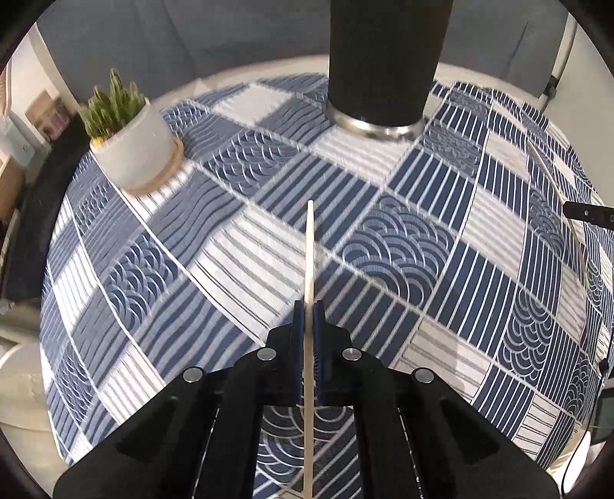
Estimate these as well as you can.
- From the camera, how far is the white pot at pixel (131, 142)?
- 5.5 inches
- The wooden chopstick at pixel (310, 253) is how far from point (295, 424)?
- 4.3 inches
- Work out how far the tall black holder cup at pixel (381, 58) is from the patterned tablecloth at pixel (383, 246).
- 6.0 inches
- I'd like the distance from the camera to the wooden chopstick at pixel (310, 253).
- 6.0 inches
